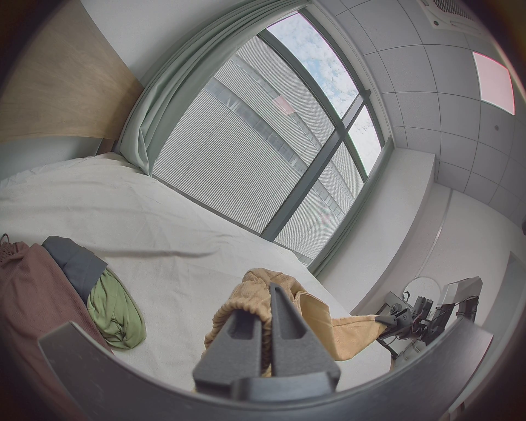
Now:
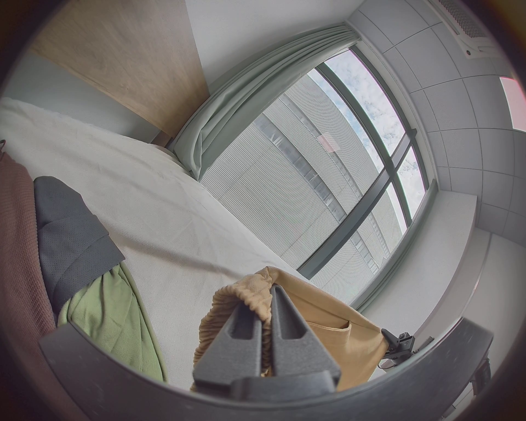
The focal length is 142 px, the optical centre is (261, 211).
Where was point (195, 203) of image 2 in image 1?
[148, 202]
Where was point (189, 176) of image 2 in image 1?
[140, 174]
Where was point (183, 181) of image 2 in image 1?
[133, 183]
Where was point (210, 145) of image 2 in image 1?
[153, 138]
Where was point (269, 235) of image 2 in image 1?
[228, 209]
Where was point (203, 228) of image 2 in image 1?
[157, 222]
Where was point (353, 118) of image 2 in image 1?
[299, 83]
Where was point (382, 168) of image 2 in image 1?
[333, 130]
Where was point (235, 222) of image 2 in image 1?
[191, 205]
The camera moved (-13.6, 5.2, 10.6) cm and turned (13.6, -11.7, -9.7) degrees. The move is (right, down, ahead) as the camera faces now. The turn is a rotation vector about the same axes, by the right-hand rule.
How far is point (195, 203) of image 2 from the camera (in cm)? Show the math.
In image 1: (148, 202)
Lens distortion: too large to triangulate
Depth ≈ 55.5 cm
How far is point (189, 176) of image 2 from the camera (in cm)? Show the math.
In image 1: (140, 174)
Lens distortion: too large to triangulate
Depth ≈ 81.2 cm
